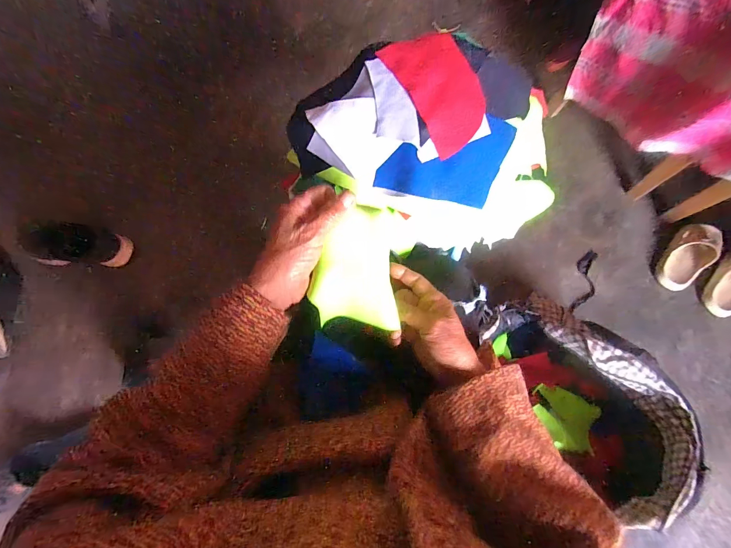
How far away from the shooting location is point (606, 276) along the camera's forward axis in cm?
89.6

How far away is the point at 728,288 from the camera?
2.783ft

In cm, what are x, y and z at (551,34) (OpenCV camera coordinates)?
(57.8, -74.3, 108.5)

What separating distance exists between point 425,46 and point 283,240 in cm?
30.9

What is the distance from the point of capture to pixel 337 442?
318mm

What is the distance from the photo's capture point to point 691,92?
0.74m

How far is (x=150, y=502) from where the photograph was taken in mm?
227

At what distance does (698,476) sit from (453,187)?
64.4cm

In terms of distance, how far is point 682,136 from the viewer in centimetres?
72.7

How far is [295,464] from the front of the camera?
0.30 m

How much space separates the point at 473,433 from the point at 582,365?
0.57 m

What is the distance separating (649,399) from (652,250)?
1.456ft

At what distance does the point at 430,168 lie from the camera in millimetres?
422

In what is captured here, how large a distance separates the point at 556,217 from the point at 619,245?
0.18m

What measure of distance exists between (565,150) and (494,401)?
1014mm

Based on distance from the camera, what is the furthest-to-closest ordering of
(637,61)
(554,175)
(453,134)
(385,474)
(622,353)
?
(554,175) → (637,61) → (622,353) → (453,134) → (385,474)

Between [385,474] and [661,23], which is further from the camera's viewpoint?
[661,23]

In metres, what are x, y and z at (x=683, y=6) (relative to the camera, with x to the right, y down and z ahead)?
(0.623, -0.524, 0.685)

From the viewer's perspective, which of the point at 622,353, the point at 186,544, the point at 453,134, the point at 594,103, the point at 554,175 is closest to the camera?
the point at 186,544

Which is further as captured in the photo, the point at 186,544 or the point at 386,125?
the point at 386,125

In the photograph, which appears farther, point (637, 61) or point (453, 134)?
point (637, 61)

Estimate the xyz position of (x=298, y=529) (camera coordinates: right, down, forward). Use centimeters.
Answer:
(-4.0, 15.3, 20.9)

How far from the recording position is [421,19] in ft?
3.99
